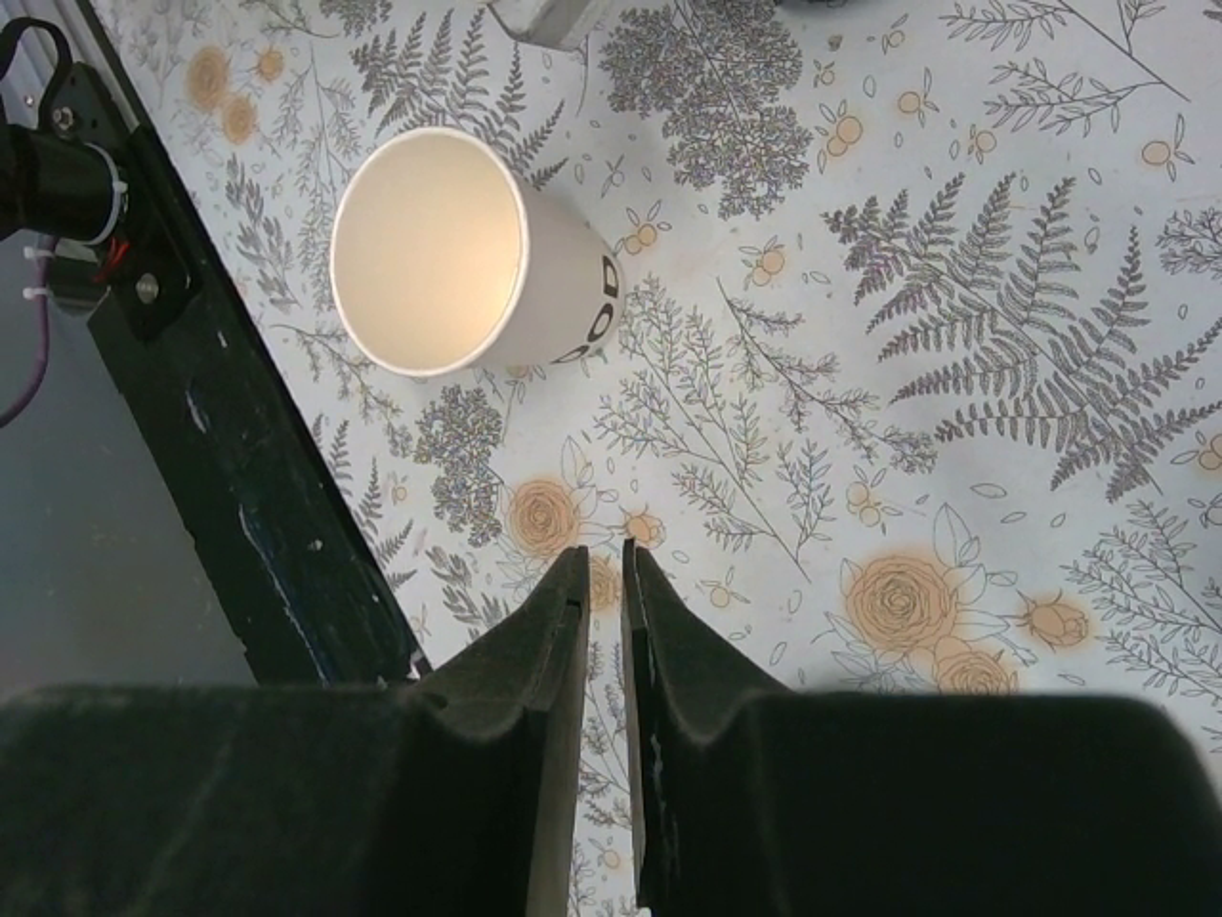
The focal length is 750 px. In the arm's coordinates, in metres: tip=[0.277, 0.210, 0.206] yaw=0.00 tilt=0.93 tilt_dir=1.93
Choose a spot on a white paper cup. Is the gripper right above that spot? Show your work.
White paper cup: pixel (461, 268)
Spot straight below the gripper: (797, 502)
Error right in the picture ≈ -0.135 m
Error up in the picture ≈ 0.101 m
Picture right, in the arm's axes = (cos(yaw), sin(yaw)) = (cos(0.00), sin(0.00)) = (1.000, 0.000)
Picture up, in the arm's axes = (-sin(yaw), cos(yaw)) = (0.000, 1.000)
Move = error right * picture right + error up * picture up = -0.135 * (1.000, 0.000) + 0.101 * (0.000, 1.000) = (-0.135, 0.101) m
New position = tip + move = (0.277, 0.210) + (-0.135, 0.101) = (0.142, 0.311) m
Distance to move = sqrt((-0.135)^2 + 0.101^2) = 0.169 m
Lined up (within 0.02 m)? 0.169 >= 0.02, so no
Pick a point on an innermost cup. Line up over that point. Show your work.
Innermost cup: pixel (426, 237)
Spot straight below the gripper: (797, 502)
Error right in the picture ≈ -0.135 m
Error up in the picture ≈ 0.108 m
Picture right, in the arm's axes = (cos(yaw), sin(yaw)) = (cos(0.00), sin(0.00)) = (1.000, 0.000)
Picture up, in the arm's axes = (-sin(yaw), cos(yaw)) = (0.000, 1.000)
Move = error right * picture right + error up * picture up = -0.135 * (1.000, 0.000) + 0.108 * (0.000, 1.000) = (-0.135, 0.108) m
New position = tip + move = (0.277, 0.210) + (-0.135, 0.108) = (0.142, 0.318) m
Distance to move = sqrt((-0.135)^2 + 0.108^2) = 0.173 m
Lined up to begin with (within 0.02 m)? 0.173 >= 0.02, so no
